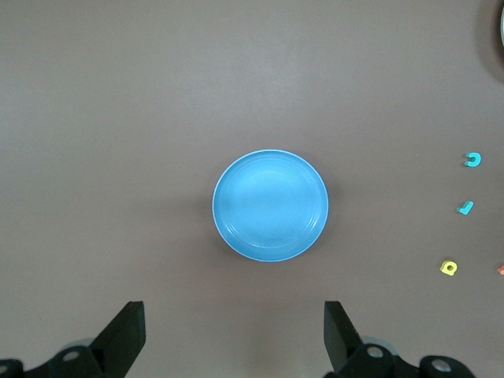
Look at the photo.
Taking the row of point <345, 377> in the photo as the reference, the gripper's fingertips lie above it.
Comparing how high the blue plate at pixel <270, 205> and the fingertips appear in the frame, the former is higher.
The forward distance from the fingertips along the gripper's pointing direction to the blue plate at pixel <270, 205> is 374 millimeters.
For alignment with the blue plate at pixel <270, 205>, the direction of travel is right.
